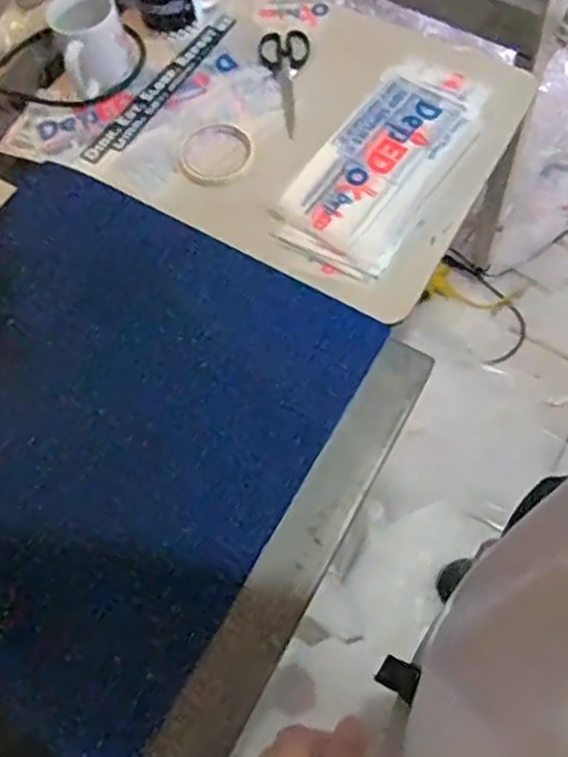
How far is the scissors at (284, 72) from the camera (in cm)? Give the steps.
Edges: (306, 34), (287, 136)
True size across the line of sight ~ 13.4 cm
Apparent size = sqrt((306 - 287)**2 + (136 - 34)**2) = 104 px
Focal length ~ 750 px
Depth = focal length * true size / apparent size = 750 * 13.4 / 104 = 96.6 cm
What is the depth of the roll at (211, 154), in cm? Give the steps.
Edges: (177, 155), (253, 154)
True size across the line of sight ~ 9.1 cm
Apparent size = sqrt((253 - 177)**2 + (155 - 154)**2) = 76 px
Depth = focal length * true size / apparent size = 750 * 9.1 / 76 = 89.8 cm
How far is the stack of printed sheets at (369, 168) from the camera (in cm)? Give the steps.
Edges: (443, 67), (315, 256)
True size across the line of sight ~ 26.8 cm
Apparent size = sqrt((443 - 315)**2 + (256 - 67)**2) = 228 px
Depth = focal length * true size / apparent size = 750 * 26.8 / 228 = 88.2 cm
